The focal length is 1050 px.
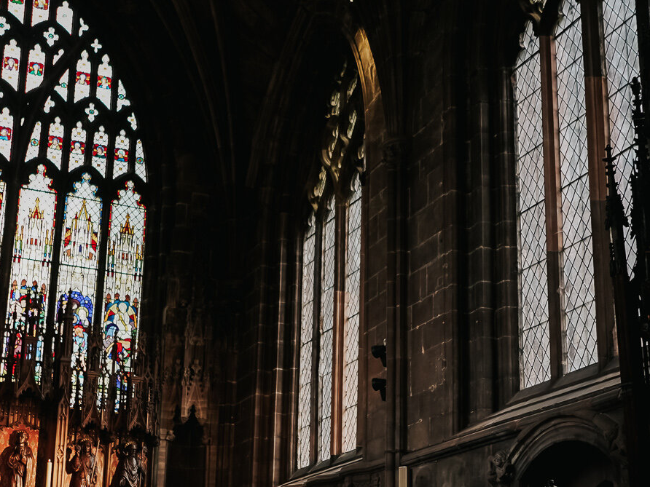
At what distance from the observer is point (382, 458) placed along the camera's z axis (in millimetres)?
12864

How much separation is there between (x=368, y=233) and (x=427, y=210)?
1.60 m

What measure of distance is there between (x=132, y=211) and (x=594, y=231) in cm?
1071

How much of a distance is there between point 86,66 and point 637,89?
44.8 feet

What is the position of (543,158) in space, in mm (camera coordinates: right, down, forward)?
(2449, -945, 12079)

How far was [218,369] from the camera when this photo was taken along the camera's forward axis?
59.8 feet

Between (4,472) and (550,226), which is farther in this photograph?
(4,472)

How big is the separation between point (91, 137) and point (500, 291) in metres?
10.2

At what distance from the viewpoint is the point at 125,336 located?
18488 millimetres

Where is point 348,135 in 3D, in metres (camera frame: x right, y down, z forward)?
(0.37, -1.72, 17.06)

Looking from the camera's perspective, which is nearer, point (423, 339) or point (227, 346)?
point (423, 339)

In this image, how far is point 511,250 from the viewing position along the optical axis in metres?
12.1

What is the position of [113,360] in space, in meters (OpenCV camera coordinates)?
(-3.63, 2.00, 17.75)

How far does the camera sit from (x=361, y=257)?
15028mm

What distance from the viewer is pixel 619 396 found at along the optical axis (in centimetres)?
920

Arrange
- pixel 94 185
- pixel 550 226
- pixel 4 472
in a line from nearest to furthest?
pixel 550 226 → pixel 4 472 → pixel 94 185

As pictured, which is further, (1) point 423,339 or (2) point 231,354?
(2) point 231,354

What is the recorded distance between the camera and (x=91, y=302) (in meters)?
18.5

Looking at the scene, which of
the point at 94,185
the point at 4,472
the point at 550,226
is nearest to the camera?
the point at 550,226

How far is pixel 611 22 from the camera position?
38.0 feet

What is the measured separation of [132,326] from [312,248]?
366 centimetres

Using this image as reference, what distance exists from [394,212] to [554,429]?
4.70 m

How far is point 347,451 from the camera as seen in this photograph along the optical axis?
14921 millimetres
